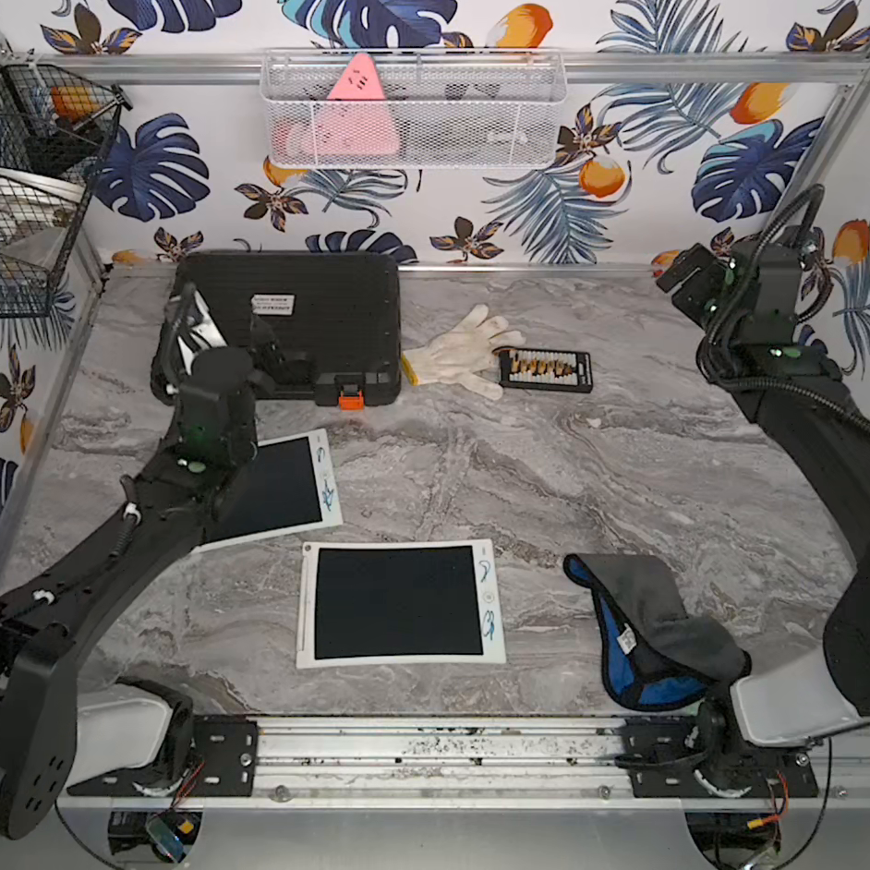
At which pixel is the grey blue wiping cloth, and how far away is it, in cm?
(656, 653), 81.3 cm
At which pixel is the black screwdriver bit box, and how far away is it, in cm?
(572, 371), 108.4 cm
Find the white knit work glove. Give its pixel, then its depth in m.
(465, 354), 1.121 m
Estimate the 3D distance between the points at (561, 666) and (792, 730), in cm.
28.6
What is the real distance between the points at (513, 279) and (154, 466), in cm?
77.8
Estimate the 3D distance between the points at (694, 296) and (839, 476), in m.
0.307
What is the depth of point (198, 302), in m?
0.722
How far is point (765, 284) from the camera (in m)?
0.637
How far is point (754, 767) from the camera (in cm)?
69.3
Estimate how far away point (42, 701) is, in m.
0.412
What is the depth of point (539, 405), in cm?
106.3
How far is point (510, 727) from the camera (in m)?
0.793
